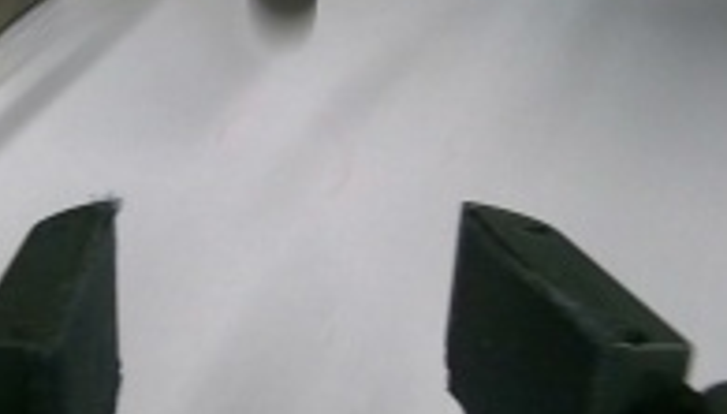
Prompt: What's the depth of pixel [61, 195] in this frame in mm?
Response: 209

Prompt: how far away is pixel [397, 180] from the camera in this shot
[mm]
Response: 240

Prompt: I wonder if pixel [270, 262] is further away from the camera than pixel [72, 393]. (Y/N)
Response: Y

Prompt: I'd like the distance from the camera to pixel [87, 337]. [mm]
Response: 81

Prompt: If you measured from the camera, would pixel [669, 378] or pixel [404, 132] be closer?
Response: pixel [669, 378]

Prompt: what's the real distance pixel [404, 132] to pixel [61, 195]
[mm]
Response: 105

